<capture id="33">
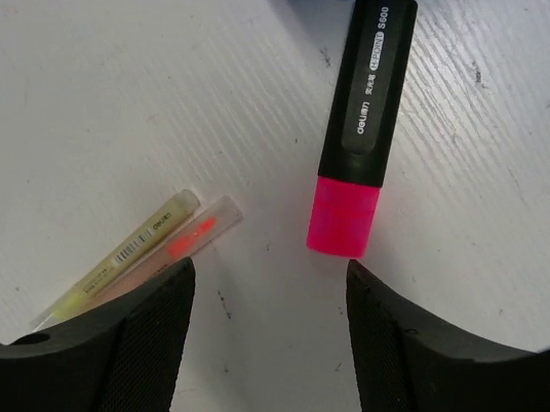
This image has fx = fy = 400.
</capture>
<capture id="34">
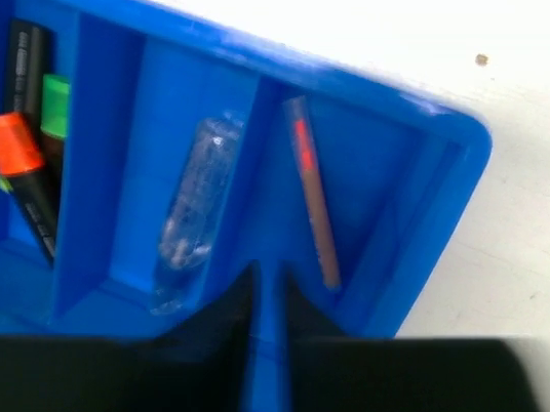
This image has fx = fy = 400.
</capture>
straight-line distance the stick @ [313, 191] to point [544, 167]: 0.124 m
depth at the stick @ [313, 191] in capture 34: 0.232 m
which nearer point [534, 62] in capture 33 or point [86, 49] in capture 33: point [534, 62] in capture 33
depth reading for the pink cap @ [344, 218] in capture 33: 0.165 m
